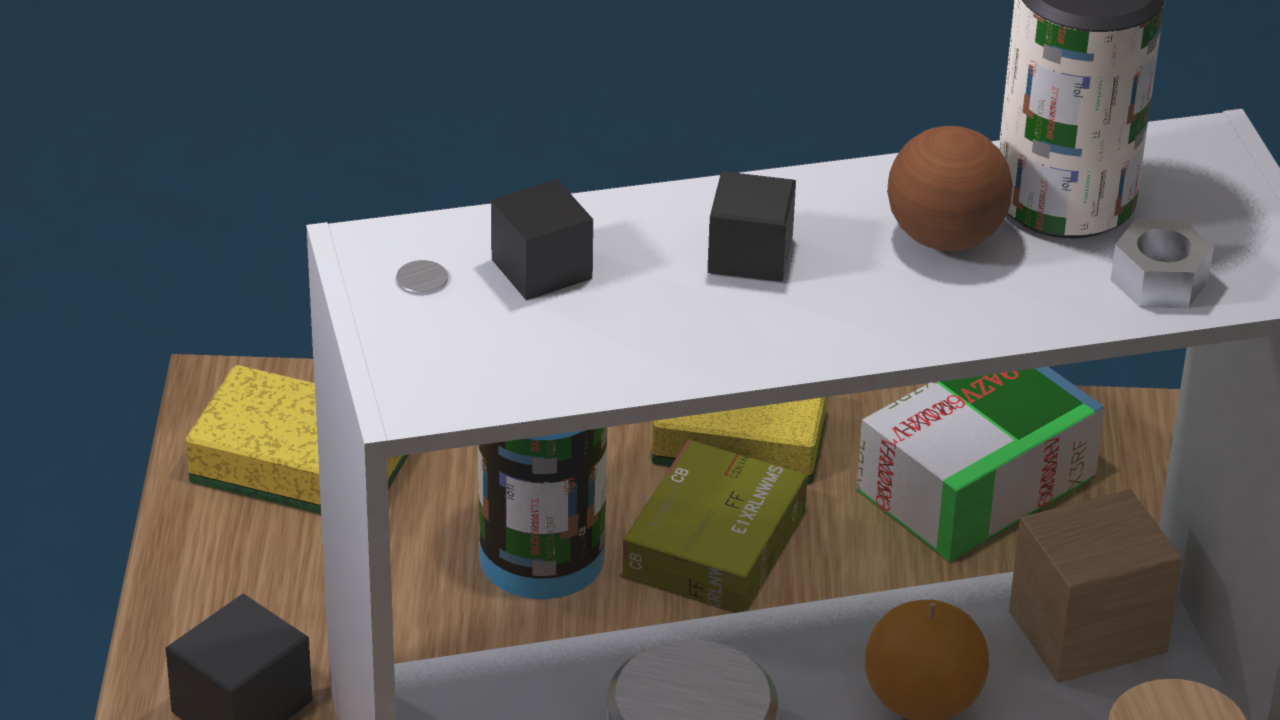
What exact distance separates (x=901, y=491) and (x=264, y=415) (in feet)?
1.15

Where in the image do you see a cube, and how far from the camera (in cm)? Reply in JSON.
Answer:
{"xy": [751, 226], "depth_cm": 155.5}

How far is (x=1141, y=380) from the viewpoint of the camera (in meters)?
2.99

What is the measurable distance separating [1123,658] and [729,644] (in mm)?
203

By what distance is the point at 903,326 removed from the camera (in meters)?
1.55

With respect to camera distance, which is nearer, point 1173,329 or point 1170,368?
point 1173,329

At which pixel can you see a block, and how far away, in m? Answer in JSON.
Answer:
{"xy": [240, 666], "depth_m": 1.731}

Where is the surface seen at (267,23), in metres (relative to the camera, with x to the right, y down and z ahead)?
(-0.361, -0.326, 3.383)

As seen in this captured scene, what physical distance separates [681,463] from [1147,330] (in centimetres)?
39.6

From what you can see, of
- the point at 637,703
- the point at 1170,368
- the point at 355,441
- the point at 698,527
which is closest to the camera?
the point at 355,441

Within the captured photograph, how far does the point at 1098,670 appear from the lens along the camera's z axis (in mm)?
1793

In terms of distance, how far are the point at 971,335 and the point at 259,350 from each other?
152.7cm

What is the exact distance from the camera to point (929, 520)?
1868 mm

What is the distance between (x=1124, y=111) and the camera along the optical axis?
1.56 metres

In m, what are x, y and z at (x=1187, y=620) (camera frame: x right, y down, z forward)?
(0.287, 0.136, 1.825)

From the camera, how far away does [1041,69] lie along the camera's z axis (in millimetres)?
1549

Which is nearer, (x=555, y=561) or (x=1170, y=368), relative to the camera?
(x=555, y=561)

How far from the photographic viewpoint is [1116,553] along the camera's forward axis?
69.43 inches

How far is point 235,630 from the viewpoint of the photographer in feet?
5.74
